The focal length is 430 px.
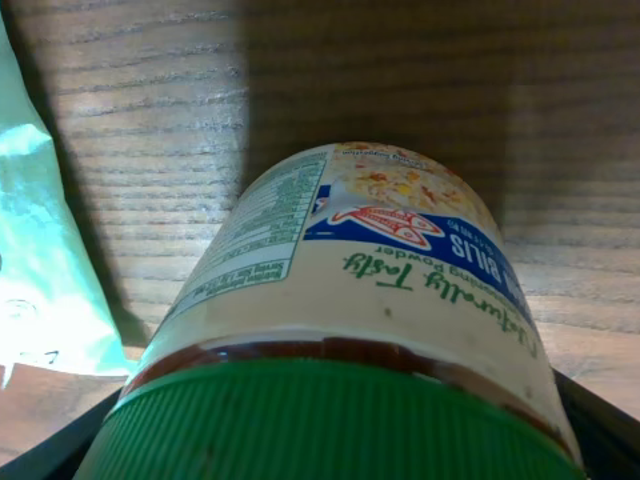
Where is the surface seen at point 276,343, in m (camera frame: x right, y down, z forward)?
(-0.005, 0.012, 0.052)

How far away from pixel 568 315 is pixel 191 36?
112mm

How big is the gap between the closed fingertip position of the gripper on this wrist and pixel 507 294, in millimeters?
47

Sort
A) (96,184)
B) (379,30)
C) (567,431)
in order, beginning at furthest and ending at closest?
1. (96,184)
2. (379,30)
3. (567,431)

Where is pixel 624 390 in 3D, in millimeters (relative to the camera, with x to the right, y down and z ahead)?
(89, 44, 123)

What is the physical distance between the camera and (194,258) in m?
0.120

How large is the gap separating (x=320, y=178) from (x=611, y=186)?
64mm

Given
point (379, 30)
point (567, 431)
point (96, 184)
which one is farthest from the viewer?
point (96, 184)

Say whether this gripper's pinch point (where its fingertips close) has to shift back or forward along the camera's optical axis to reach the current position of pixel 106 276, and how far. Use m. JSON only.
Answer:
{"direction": "forward", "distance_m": 0.034}

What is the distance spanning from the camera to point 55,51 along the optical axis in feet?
0.304

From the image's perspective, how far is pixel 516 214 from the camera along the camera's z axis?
0.098 metres

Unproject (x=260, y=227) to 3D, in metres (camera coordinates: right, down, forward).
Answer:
(-0.010, -0.002, 0.073)

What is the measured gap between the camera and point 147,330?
13.9 cm

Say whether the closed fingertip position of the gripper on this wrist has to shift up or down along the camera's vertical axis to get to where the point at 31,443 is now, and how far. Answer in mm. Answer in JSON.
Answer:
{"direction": "down", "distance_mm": 56}

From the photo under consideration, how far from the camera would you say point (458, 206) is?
0.079m

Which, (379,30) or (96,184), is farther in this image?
(96,184)

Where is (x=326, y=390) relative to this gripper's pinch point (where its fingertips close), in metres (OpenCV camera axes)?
(-0.002, -0.018, -0.048)

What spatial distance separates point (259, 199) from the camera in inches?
3.38

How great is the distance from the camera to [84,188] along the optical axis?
11.2 centimetres

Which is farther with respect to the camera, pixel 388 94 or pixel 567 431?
pixel 388 94

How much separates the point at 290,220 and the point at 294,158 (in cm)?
2.8

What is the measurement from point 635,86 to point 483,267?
0.162 ft

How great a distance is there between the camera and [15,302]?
0.339 ft

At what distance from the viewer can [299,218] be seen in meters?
0.070

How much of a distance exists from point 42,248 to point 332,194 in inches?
2.94

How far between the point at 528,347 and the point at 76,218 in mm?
113

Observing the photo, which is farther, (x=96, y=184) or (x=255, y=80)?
(x=96, y=184)
